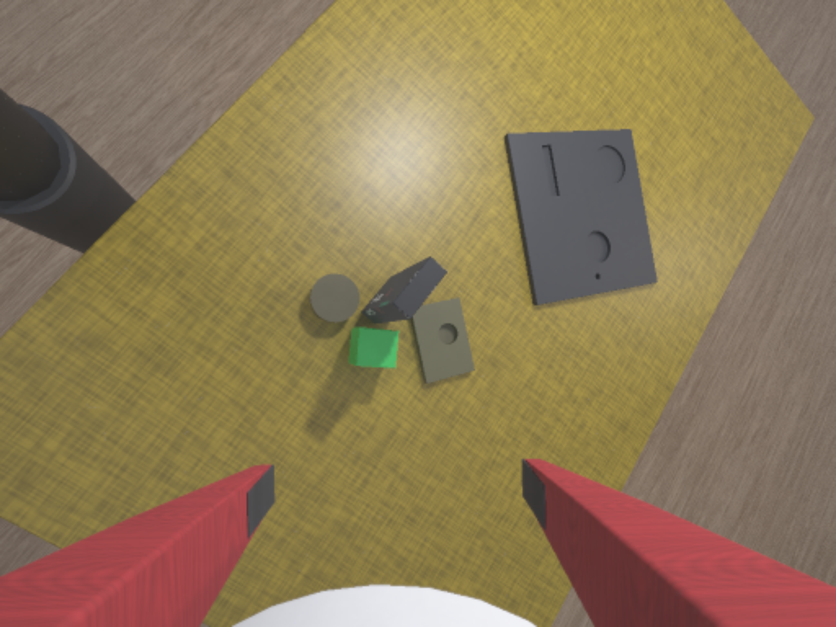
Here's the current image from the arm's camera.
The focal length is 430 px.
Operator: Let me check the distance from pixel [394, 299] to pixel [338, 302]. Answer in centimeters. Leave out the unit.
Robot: 10.4
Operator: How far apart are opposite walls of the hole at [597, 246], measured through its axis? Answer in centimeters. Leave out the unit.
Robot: 3.9
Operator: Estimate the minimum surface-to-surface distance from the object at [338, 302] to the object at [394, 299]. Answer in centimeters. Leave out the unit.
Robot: 0.7
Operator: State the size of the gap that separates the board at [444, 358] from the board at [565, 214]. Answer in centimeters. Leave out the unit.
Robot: 9.4
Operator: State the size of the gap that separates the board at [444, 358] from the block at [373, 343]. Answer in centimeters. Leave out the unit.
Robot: 2.7
